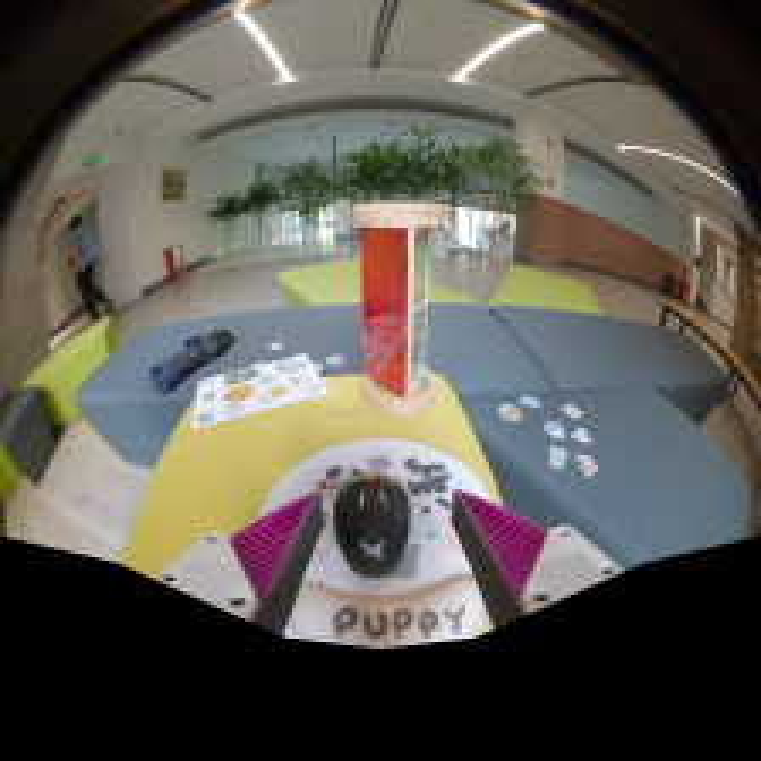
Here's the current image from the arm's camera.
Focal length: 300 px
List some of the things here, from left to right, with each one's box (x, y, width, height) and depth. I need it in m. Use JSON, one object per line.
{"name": "red fire extinguisher box", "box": [163, 245, 24, 37], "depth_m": 4.069}
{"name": "framed wall picture", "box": [163, 170, 24, 30], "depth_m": 3.514}
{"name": "green potted plant", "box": [207, 190, 38, 65], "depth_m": 4.951}
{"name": "green potted plant", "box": [241, 183, 41, 65], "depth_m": 4.955}
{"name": "lime green ottoman", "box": [275, 258, 201, 48], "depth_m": 1.156}
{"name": "green potted plant", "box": [282, 160, 51, 85], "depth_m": 4.979}
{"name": "red wooden display stand", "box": [353, 204, 92, 193], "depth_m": 0.290}
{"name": "green potted plant", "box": [462, 136, 78, 122], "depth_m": 3.093}
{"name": "lime green ottoman", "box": [486, 265, 115, 48], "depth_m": 1.126}
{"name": "small sticker", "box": [499, 404, 24, 17], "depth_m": 0.444}
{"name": "small sticker", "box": [544, 421, 20, 17], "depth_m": 0.401}
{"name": "small sticker", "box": [550, 448, 17, 21], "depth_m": 0.358}

